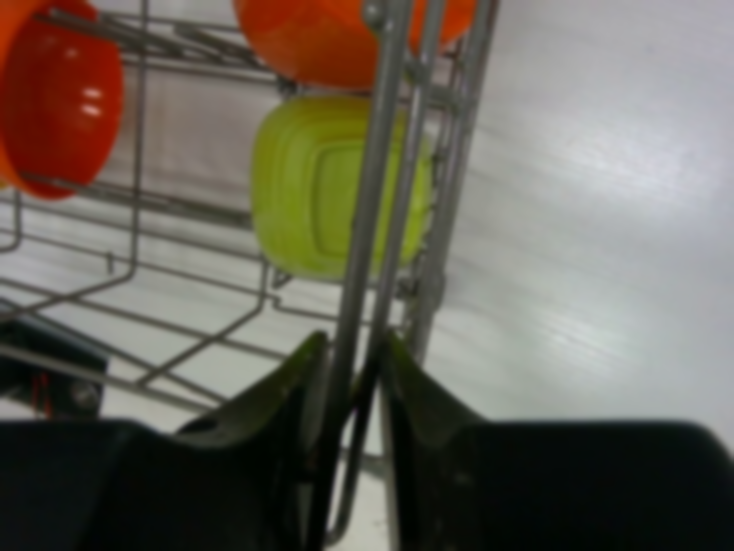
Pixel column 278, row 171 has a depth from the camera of 20.7cm.
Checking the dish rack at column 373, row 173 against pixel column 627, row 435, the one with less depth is pixel column 627, row 435.
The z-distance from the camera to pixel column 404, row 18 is 9.2cm.
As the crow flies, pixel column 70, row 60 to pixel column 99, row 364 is 26.5cm.
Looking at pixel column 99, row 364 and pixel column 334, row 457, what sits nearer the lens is pixel column 334, row 457.
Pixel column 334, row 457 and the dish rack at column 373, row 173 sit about 6.9cm from each other.
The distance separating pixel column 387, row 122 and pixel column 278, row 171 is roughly 11.8cm.
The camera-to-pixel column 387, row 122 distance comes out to 9.8cm.
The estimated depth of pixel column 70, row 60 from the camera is 26.9cm.
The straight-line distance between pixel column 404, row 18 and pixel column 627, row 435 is 8.9cm.
